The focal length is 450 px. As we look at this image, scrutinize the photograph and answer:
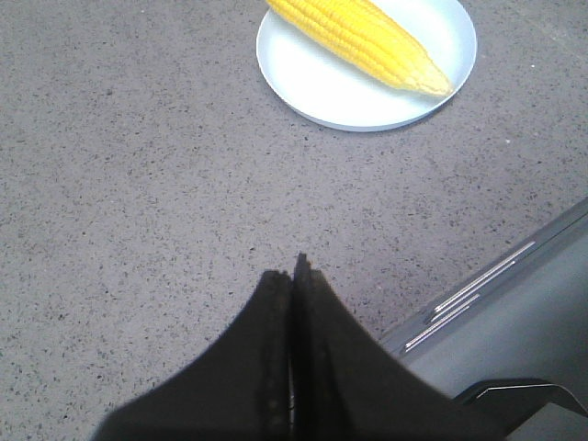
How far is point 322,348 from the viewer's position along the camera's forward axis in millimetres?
81

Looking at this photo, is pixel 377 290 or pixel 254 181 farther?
pixel 254 181

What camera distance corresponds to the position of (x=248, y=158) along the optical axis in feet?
1.17

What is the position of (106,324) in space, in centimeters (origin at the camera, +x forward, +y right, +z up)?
(30.3, -12.6, -8.3)

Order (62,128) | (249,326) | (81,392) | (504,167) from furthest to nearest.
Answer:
(62,128)
(504,167)
(81,392)
(249,326)

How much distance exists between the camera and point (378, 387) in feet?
0.22

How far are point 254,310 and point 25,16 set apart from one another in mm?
494

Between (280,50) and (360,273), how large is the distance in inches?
8.34

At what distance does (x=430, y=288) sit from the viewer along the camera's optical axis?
0.983 ft

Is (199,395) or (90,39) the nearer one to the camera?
(199,395)

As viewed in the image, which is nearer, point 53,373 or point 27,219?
point 53,373

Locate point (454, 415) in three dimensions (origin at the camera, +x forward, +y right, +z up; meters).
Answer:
(0.060, 0.021, -0.029)

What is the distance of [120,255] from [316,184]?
0.498 feet

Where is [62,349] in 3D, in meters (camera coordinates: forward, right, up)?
(0.297, -0.152, -0.098)

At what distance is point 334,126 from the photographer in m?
0.35

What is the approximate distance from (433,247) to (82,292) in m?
0.24

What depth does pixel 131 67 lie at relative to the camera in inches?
16.25

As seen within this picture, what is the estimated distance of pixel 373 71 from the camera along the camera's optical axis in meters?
0.35

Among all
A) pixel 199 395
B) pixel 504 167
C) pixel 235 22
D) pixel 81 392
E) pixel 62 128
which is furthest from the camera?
pixel 235 22

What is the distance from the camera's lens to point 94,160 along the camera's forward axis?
36.7cm

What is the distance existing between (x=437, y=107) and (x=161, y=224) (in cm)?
22.8

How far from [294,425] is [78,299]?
27.1cm

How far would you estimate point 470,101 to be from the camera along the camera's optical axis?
0.37m
